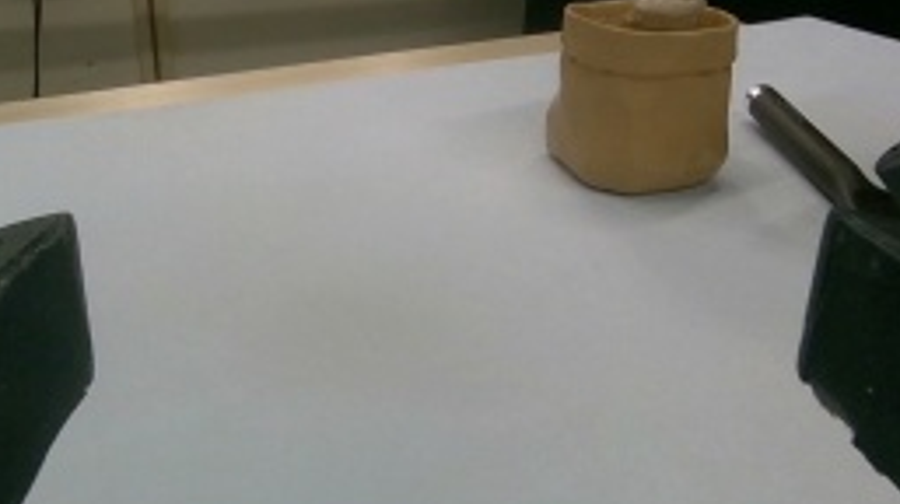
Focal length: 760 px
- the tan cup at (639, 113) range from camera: 33 centimeters
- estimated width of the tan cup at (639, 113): 7 centimeters
